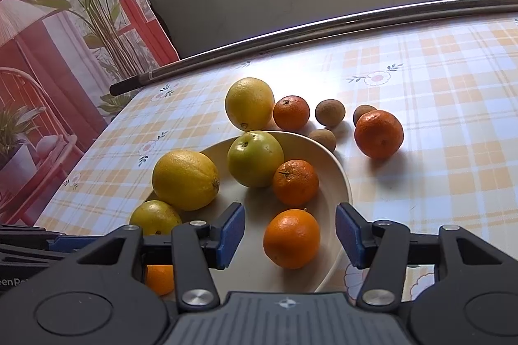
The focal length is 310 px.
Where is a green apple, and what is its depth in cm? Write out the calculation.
Pixel: (256, 156)
Edges: (240, 182), (269, 133)
Size in the image = sqrt((269 - 240)**2 + (182 - 133)**2) = 57 px
Physical size ~ 4.7 cm
Depth = focal length * physical size / size in the image = 310 * 4.7 / 57 = 25.6 cm
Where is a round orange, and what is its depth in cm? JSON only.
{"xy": [290, 241], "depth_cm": 17.5}
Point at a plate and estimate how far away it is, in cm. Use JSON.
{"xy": [251, 271], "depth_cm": 20.1}
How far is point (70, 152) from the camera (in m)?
0.75
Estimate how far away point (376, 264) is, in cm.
7.0
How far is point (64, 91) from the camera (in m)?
0.73
